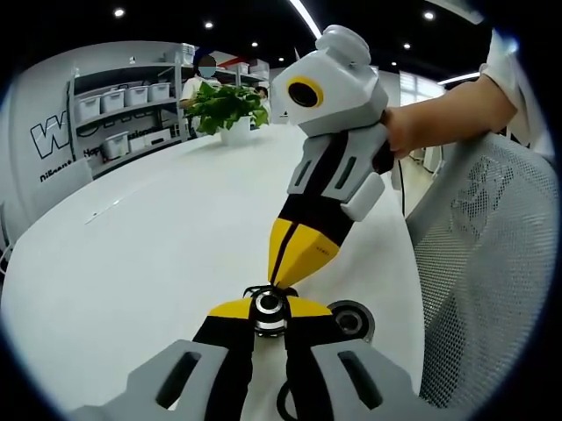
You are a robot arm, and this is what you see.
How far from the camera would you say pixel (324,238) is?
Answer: Roughly 113 mm from the viewpoint.
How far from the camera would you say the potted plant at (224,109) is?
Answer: Roughly 658 mm from the viewpoint.
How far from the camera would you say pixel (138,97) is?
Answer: Roughly 1311 mm from the viewpoint.
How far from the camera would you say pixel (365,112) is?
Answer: Roughly 98 mm from the viewpoint.
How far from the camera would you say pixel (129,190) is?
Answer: Roughly 382 mm from the viewpoint.
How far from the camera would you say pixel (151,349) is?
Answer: Roughly 91 mm from the viewpoint.
